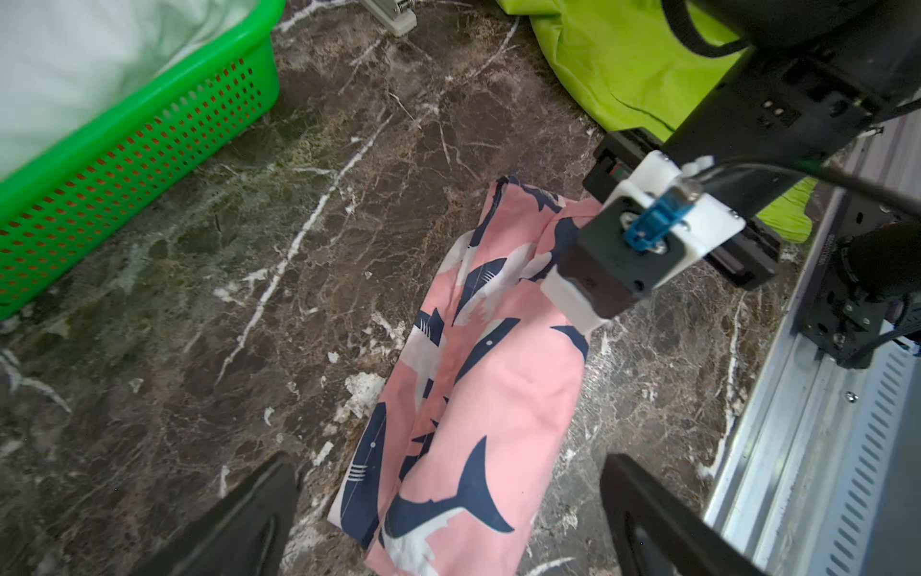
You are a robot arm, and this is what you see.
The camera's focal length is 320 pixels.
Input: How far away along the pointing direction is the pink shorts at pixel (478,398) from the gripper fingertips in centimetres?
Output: Around 8.3 cm.
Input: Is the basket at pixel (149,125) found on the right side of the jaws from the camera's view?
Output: Nope.
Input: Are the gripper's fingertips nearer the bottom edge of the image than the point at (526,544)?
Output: Nope.
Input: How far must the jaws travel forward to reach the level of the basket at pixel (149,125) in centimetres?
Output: Around 18.1 cm.
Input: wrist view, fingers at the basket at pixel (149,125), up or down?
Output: Up.
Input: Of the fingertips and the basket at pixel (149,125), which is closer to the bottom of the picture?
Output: The fingertips.
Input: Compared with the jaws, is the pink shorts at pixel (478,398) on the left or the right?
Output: Right.
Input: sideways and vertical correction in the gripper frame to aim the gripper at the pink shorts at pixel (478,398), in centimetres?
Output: Right 1.6 cm, down 5.7 cm.
